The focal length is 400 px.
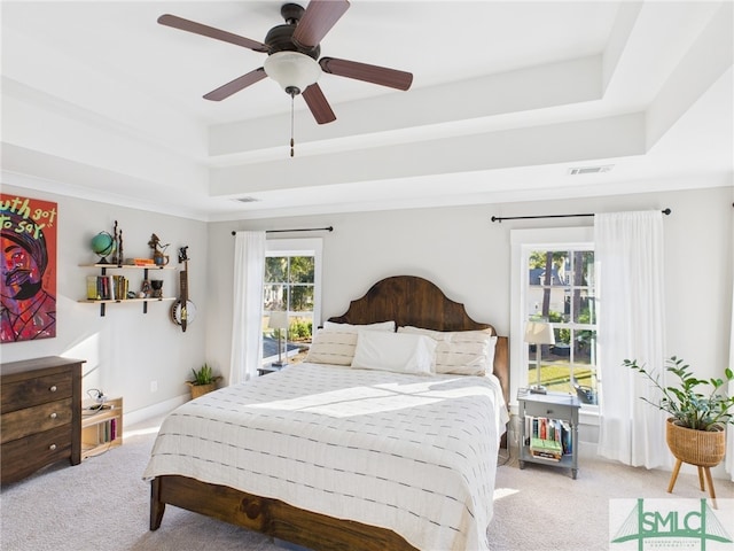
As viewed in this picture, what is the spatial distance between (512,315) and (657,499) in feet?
5.35

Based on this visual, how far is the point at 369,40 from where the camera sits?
2236 millimetres

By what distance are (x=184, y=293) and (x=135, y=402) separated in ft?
4.08

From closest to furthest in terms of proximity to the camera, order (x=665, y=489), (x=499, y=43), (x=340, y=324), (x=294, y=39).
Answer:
1. (x=294, y=39)
2. (x=499, y=43)
3. (x=665, y=489)
4. (x=340, y=324)

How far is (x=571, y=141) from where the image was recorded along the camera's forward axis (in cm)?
273

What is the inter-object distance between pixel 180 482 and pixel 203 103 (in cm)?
262

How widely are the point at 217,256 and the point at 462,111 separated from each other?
3535 millimetres

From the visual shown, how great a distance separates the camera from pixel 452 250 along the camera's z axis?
3.89 m

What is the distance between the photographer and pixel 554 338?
3.55 metres

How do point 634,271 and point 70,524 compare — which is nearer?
point 70,524

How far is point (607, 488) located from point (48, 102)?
460 centimetres

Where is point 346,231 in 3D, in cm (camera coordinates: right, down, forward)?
(-22, -48, 434)

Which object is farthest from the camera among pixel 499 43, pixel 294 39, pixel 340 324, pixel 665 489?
pixel 340 324

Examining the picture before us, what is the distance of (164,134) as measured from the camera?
10.2 feet

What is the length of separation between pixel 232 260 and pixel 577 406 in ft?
13.0

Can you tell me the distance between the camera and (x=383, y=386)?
293 cm

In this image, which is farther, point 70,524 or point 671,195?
point 671,195

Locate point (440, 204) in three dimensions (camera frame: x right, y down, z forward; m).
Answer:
(0.73, -0.69, 3.92)

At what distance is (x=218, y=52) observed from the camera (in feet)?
7.77

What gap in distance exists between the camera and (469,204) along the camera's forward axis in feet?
12.5

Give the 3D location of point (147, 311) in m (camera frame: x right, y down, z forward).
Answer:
(-2.37, 0.39, 4.30)

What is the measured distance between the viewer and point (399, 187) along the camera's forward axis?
138 inches

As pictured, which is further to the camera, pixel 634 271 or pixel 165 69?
pixel 634 271
